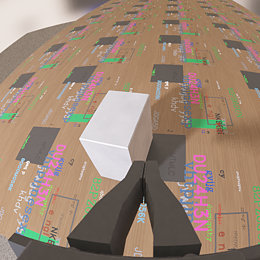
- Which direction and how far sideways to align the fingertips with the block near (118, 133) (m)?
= left 0.025
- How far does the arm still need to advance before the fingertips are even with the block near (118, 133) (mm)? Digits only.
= 34
